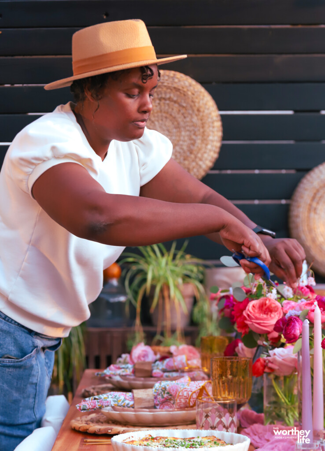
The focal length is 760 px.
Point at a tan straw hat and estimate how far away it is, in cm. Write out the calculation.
Pixel: (110, 50)
Edges: (44, 86), (186, 55)
Apparent size = √((186 − 44)² + (86 − 55)²) = 145 px
Actual size ≈ 31.4 cm
Distance = focal length × actual size ÷ apparent size = 760 × 31.4 ÷ 145 = 164.6 cm
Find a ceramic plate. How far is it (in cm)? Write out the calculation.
Pixel: (150, 415)
Edges: (100, 411), (194, 417)
Apparent size = √((194 − 100)² + (417 − 411)²) = 94 px
Actual size ≈ 20.4 cm
Distance = focal length × actual size ÷ apparent size = 760 × 20.4 ÷ 94 = 164.9 cm
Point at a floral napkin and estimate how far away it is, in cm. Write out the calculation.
Pixel: (160, 396)
Edges: (75, 406), (211, 390)
Apparent size = √((211 − 75)² + (406 − 390)²) = 137 px
Actual size ≈ 31.2 cm
Distance = focal length × actual size ÷ apparent size = 760 × 31.2 ÷ 137 = 173.1 cm
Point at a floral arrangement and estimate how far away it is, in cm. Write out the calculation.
Pixel: (270, 336)
Edges: (259, 279), (287, 424)
Apparent size = √((287 − 259)² + (424 − 279)²) = 148 px
Actual size ≈ 33.4 cm
Distance = focal length × actual size ÷ apparent size = 760 × 33.4 ÷ 148 = 171.5 cm
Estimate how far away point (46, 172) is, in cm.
154.3
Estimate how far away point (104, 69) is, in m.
1.612
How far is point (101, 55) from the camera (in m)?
1.641
